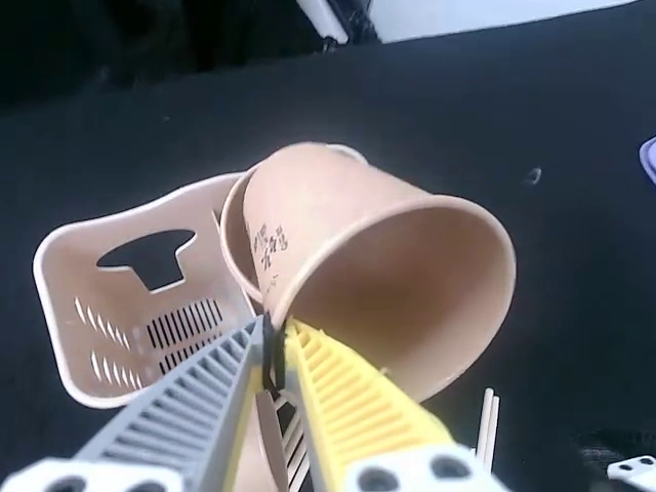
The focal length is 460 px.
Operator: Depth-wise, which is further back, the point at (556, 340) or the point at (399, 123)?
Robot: Measured from the camera, the farther of the point at (556, 340) and the point at (399, 123) is the point at (399, 123).
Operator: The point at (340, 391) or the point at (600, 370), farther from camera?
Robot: Given the point at (340, 391) and the point at (600, 370), the farther one from the lens is the point at (600, 370).
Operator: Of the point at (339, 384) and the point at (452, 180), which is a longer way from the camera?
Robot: For the point at (339, 384) versus the point at (452, 180), the deeper object is the point at (452, 180).
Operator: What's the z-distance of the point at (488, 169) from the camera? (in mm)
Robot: In camera coordinates, the point at (488, 169) has a depth of 448 mm.
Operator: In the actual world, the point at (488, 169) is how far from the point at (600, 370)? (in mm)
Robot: A straight line from the point at (488, 169) to the point at (600, 370) would be 198 mm long.
